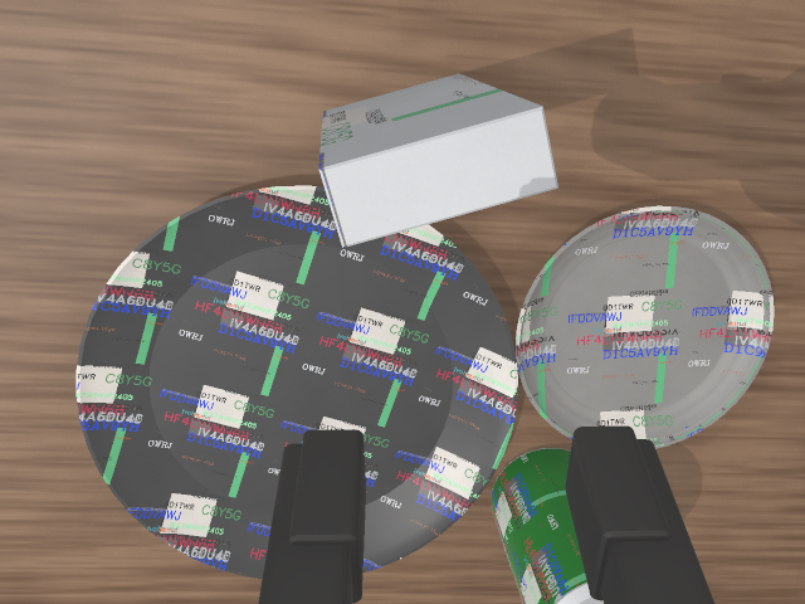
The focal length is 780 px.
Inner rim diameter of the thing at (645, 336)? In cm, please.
about 14.0cm
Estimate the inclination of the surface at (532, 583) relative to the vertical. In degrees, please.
about 0°
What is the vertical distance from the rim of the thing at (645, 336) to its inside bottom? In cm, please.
about 1.0cm
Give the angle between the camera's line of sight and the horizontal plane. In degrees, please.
about 70°
